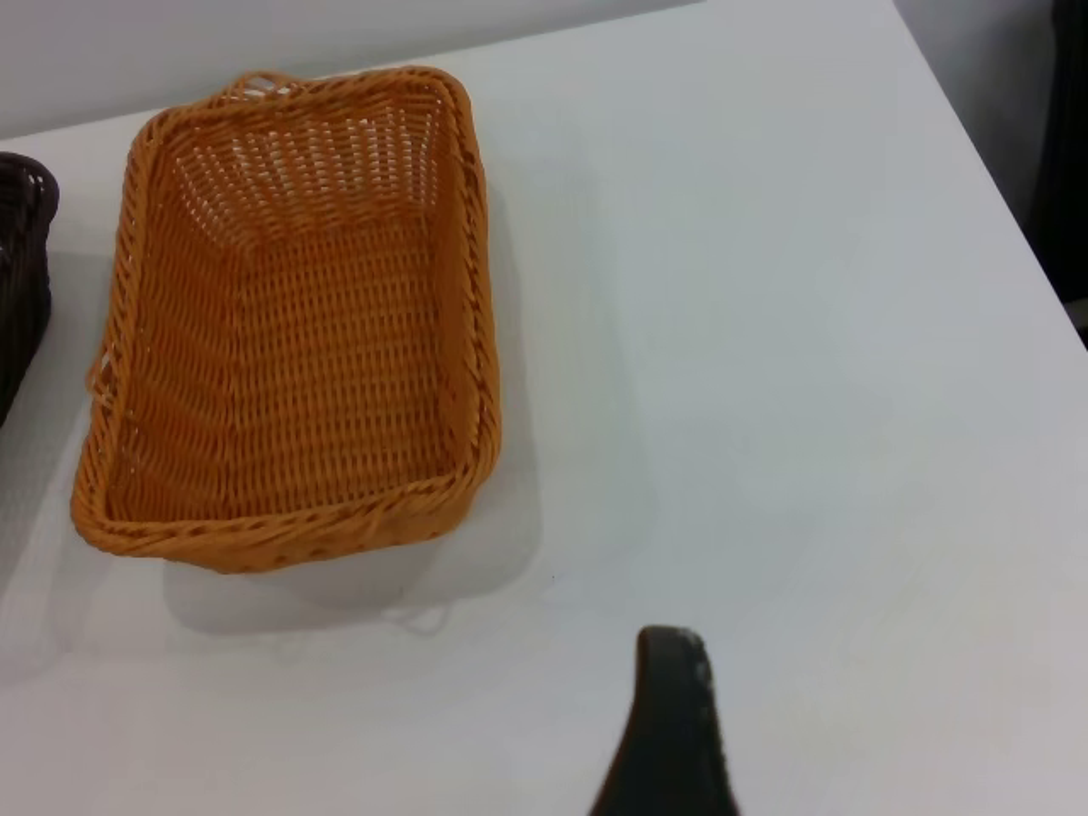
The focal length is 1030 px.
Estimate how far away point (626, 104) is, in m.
0.678
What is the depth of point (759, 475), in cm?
52.5
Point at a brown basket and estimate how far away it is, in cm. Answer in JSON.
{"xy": [293, 381], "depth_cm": 58.7}
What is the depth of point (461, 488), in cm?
45.7
